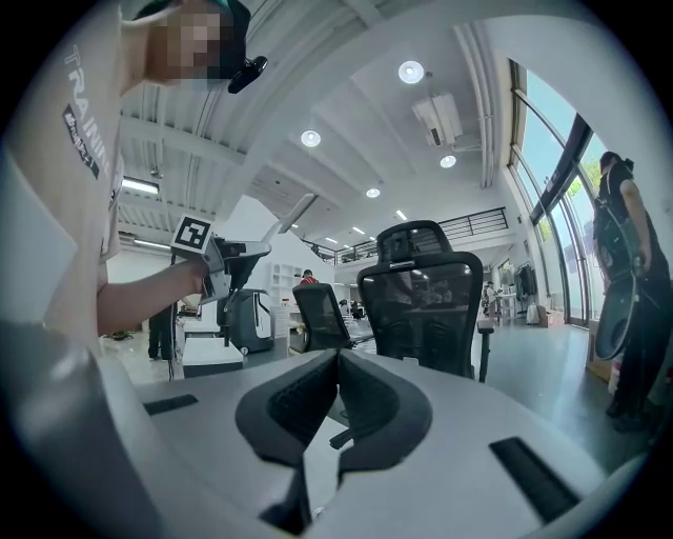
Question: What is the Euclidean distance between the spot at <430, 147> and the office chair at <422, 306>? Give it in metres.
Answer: 5.695 metres.

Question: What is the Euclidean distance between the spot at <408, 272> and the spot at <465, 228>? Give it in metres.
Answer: 5.600 metres.

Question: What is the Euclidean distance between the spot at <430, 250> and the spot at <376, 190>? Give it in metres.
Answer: 5.792 metres.

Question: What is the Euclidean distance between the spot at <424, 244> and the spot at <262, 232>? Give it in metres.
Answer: 3.916 metres.

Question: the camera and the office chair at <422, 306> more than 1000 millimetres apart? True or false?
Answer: False.

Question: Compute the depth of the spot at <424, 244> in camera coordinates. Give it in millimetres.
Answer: 556 millimetres.

